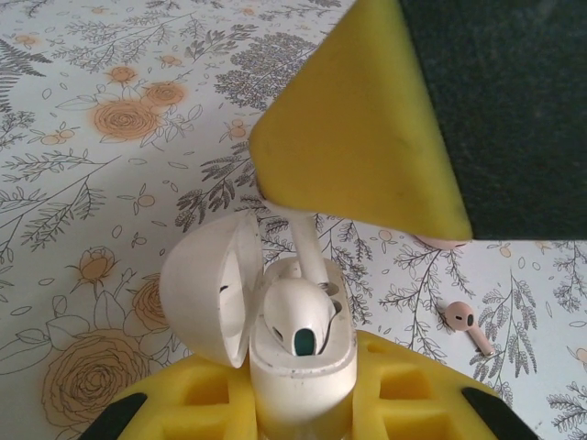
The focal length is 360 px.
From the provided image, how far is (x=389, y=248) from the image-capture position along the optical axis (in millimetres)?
226

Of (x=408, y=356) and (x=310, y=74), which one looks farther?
(x=408, y=356)

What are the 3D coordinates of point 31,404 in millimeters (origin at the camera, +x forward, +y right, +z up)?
(137, -102, -71)

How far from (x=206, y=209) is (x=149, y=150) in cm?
6.2

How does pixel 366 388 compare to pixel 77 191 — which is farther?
pixel 77 191

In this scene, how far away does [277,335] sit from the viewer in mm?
64

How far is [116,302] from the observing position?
0.551 ft

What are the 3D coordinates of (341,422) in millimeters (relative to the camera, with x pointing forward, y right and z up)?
(63, 8, -36)

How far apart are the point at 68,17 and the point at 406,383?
15.44 inches

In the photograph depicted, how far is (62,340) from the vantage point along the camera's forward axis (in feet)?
0.502

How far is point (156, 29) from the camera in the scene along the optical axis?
33.3 cm

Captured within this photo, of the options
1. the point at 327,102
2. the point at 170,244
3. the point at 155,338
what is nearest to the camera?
the point at 327,102

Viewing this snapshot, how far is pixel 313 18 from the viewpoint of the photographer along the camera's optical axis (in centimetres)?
42.8

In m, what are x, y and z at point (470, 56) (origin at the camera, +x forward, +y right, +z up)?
(0.039, 0.019, 0.018)

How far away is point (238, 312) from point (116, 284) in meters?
0.131

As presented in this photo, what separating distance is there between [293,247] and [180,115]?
0.136m

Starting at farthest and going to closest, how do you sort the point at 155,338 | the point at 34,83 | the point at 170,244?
the point at 34,83
the point at 170,244
the point at 155,338

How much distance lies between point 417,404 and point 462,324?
15.1 cm

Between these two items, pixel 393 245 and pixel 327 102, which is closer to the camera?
pixel 327 102

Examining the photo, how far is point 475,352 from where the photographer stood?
193mm

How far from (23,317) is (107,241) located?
4.9 cm

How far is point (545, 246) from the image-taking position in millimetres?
259

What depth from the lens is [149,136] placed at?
0.242 meters
